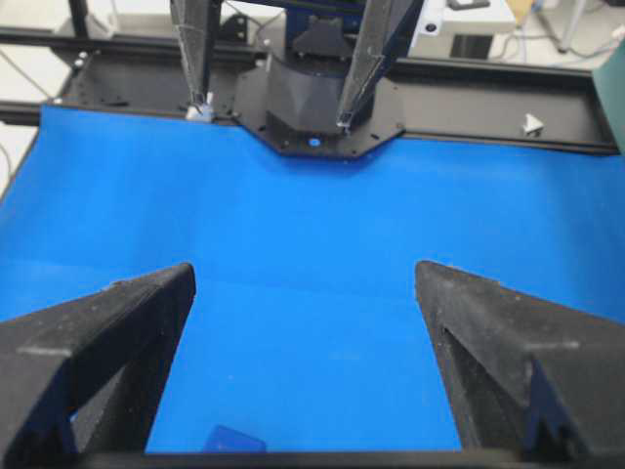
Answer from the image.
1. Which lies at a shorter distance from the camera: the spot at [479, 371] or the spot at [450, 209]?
the spot at [479, 371]
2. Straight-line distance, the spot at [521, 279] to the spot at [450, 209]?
10.5 centimeters
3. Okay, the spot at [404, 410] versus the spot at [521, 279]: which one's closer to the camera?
the spot at [404, 410]
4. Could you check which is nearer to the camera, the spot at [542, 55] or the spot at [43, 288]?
the spot at [43, 288]
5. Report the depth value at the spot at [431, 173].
69.4 centimeters
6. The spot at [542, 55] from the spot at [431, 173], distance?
153.7 centimeters
